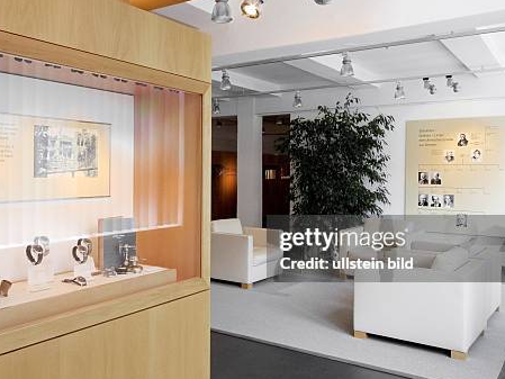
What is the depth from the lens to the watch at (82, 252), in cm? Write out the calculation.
Edges: (81, 238), (81, 264)
Actual size across the line of sight ≈ 8.3 cm
Size in the image = 264 - 238 = 26 px
Focal length ≈ 520 px
Depth = focal length × actual size / size in the image = 520 × 8.3 / 26 = 166.0 cm
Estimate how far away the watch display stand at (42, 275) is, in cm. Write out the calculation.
Edges: (41, 261), (41, 291)
Actual size across the line of sight ≈ 8.6 cm
Size in the image = 291 - 261 = 30 px
Depth = focal length × actual size / size in the image = 520 × 8.6 / 30 = 149.1 cm
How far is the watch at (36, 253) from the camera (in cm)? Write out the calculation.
Edges: (34, 244), (34, 265)
Actual size across the line of sight ≈ 6.3 cm
Size in the image = 265 - 244 = 21 px
Depth = focal length × actual size / size in the image = 520 × 6.3 / 21 = 156.0 cm
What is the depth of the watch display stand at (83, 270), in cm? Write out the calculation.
Edges: (88, 256), (88, 280)
Actual size across the line of sight ≈ 7.6 cm
Size in the image = 280 - 256 = 24 px
Depth = focal length × actual size / size in the image = 520 × 7.6 / 24 = 164.7 cm
